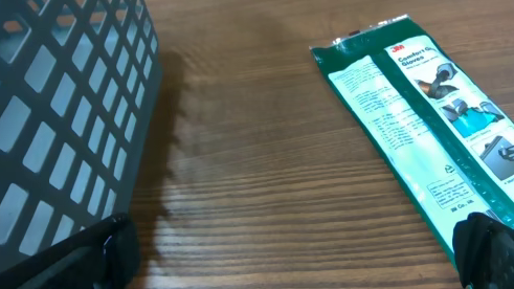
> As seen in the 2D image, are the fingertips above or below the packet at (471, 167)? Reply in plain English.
The fingertips appear below the packet at (471, 167) in the 2D image.
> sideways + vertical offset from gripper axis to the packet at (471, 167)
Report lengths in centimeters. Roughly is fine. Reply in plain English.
The sideways and vertical offset from the gripper's axis to the packet at (471, 167) is 15 centimeters right and 10 centimeters down.
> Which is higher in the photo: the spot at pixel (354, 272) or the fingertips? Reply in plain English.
In the photo, the fingertips appear higher than the spot at pixel (354, 272).
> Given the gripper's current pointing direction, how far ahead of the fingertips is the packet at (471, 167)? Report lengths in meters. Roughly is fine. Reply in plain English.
Ignoring sideways offset, the packet at (471, 167) is ahead of the fingertips along the tool axis by 0.17 meters.
